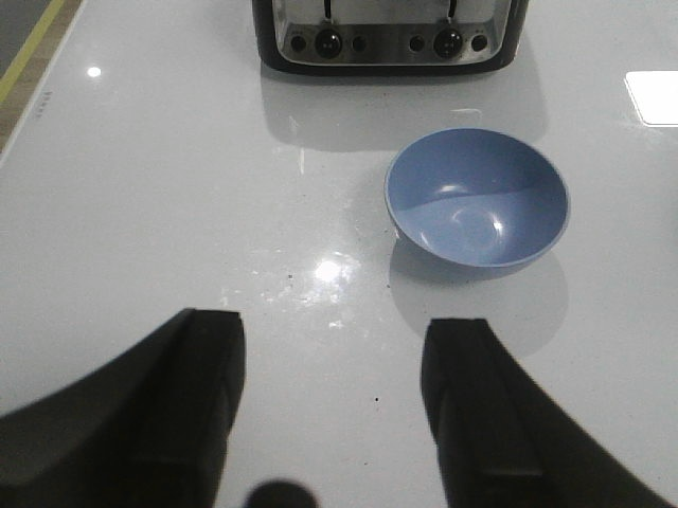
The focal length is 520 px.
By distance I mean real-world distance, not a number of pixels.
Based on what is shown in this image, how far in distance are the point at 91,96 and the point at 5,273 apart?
0.699 feet

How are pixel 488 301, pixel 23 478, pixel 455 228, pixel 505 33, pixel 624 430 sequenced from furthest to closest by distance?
pixel 505 33 > pixel 455 228 > pixel 488 301 > pixel 624 430 > pixel 23 478

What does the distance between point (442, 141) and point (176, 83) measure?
0.299 meters

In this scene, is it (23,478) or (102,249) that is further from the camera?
(102,249)

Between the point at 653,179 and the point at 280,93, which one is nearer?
the point at 653,179

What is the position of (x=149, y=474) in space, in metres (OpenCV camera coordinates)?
(-0.028, 0.036, 0.078)

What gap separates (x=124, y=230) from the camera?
0.443m

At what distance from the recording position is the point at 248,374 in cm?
36.7

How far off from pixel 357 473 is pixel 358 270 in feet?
0.486

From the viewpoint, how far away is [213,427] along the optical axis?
87 mm

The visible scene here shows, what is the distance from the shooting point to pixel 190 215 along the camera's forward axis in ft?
1.477

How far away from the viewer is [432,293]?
40.0 cm

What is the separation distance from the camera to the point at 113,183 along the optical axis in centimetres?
47.4

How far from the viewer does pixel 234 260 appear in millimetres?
422

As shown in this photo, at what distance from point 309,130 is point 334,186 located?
0.076 m

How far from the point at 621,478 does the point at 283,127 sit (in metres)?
0.469

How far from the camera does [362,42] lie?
0.503 meters

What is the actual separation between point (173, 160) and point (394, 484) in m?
0.336

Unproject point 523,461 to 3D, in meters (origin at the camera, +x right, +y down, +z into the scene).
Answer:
(0.026, 0.033, 0.075)

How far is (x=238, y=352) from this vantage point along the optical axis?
4.33 inches

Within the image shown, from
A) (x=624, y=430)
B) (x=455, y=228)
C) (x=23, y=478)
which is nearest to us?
(x=23, y=478)

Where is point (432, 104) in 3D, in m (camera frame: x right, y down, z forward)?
(0.093, -0.127, 0.522)

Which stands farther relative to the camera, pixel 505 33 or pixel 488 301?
pixel 505 33
